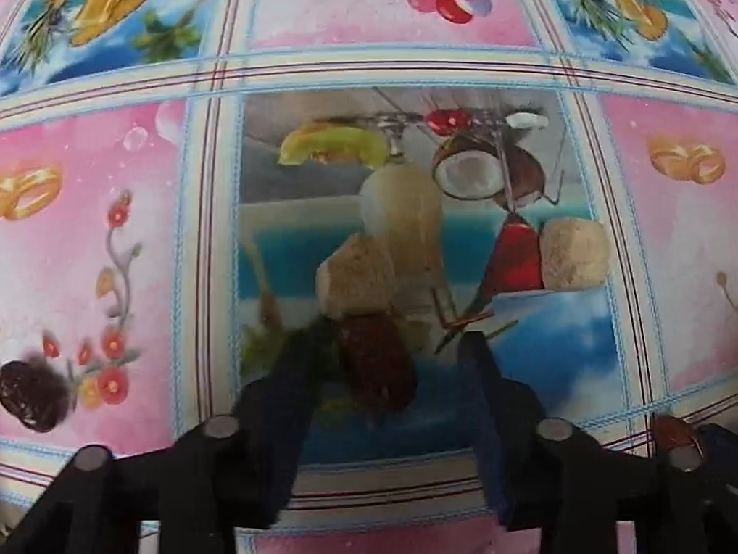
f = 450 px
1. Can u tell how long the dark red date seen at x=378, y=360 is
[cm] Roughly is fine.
3 cm
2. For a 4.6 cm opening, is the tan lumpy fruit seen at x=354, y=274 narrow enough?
Yes
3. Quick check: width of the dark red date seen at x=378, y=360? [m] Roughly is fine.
0.02 m
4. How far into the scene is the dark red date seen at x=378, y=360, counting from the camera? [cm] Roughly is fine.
13 cm
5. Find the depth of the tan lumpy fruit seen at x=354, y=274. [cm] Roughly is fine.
14 cm
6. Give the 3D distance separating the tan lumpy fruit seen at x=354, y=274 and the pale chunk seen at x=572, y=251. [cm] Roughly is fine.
7 cm
